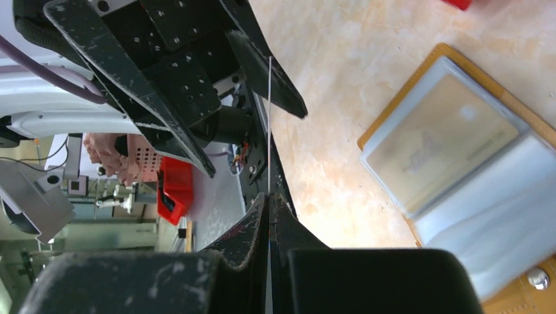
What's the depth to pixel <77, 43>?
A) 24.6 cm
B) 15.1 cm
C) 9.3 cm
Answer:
B) 15.1 cm
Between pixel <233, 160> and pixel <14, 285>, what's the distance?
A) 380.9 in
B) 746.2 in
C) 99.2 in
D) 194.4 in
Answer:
D) 194.4 in
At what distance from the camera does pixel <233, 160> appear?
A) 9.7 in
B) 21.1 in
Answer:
B) 21.1 in
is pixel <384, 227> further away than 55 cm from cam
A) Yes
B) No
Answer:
B) No
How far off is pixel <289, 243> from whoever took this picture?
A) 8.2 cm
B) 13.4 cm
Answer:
A) 8.2 cm
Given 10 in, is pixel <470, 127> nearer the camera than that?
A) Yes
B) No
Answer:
A) Yes
